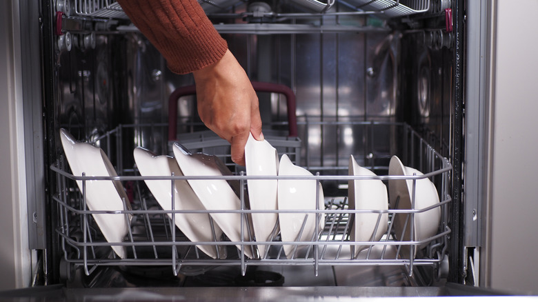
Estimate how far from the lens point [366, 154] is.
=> 5.2 ft.
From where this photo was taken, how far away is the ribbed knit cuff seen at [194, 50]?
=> 3.5 ft.
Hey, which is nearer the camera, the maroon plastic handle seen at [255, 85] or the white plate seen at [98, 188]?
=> The white plate.
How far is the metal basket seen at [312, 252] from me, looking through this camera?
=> 4.2 ft.
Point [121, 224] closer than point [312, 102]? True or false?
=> True.
